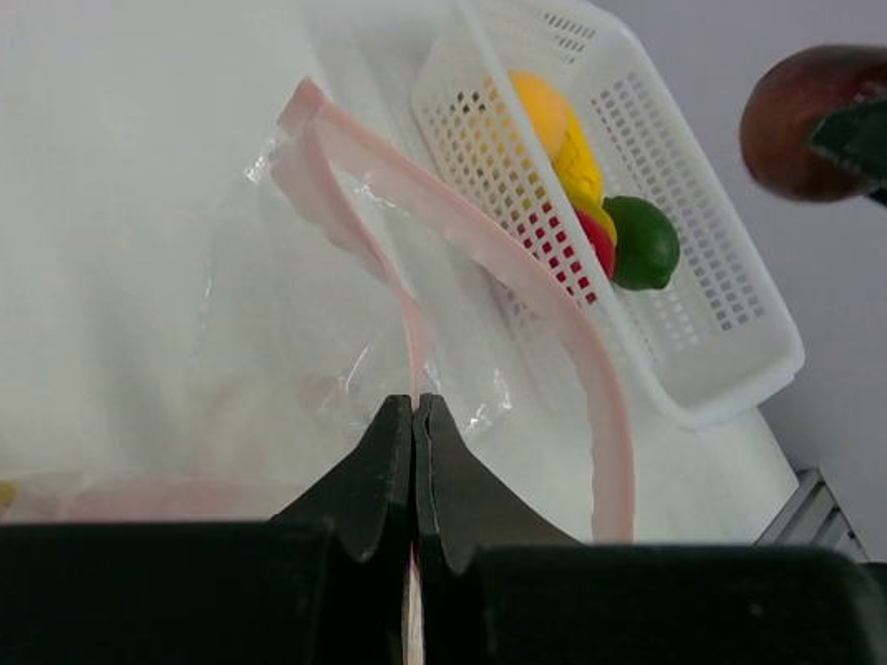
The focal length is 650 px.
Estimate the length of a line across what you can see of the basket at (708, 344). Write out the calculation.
Physical span ≈ 35.8 cm
Edges: (451, 12), (790, 380)
Span in the image = sqrt((790 - 451)^2 + (380 - 12)^2) = 500 px
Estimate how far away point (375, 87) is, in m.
0.49
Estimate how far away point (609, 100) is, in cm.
60.3
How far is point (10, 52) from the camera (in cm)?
32.2
